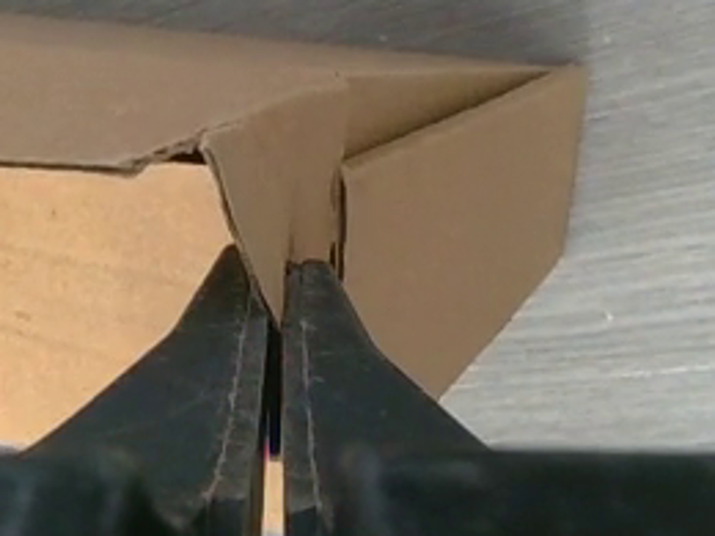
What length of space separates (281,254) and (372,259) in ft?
0.107

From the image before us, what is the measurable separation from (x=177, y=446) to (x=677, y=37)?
26.2cm

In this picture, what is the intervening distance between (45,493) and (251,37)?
33.2 centimetres

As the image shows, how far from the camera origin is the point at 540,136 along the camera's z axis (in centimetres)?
26.7

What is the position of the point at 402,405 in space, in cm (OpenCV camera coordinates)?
(0.4, 1.2, 9.5)

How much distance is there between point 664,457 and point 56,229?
0.143m

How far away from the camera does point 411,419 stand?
0.302 feet

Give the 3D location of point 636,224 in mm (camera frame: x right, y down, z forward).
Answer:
(83, -14, 327)

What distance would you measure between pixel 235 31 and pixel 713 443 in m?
0.200

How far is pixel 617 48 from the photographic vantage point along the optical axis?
31.6 centimetres

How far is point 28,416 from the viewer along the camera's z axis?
18.1 centimetres

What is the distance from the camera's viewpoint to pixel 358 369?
0.103 metres

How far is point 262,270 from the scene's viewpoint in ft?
0.426

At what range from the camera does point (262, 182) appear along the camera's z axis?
5.16 inches

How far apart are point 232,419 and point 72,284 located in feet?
0.278

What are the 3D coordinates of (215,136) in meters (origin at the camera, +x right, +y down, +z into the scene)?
(-0.016, -0.015, 0.121)

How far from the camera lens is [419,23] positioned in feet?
1.104

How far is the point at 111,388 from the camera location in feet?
0.316
